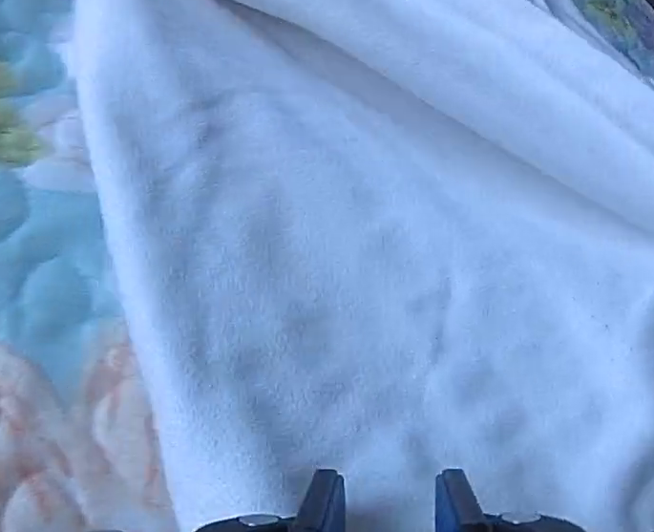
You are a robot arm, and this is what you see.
measured depth of the spot at pixel (151, 0): 24 centimeters.
camera range to the spot at pixel (400, 34): 25 centimeters.
camera-to-spot at pixel (101, 362) distance: 18 centimeters.
distant one of the spot at pixel (221, 57), the spot at pixel (277, 208): The spot at pixel (221, 57).
the spot at pixel (620, 202) depth: 24 centimeters.
distance from the spot at pixel (321, 46) to the spot at pixel (221, 57): 4 centimeters.
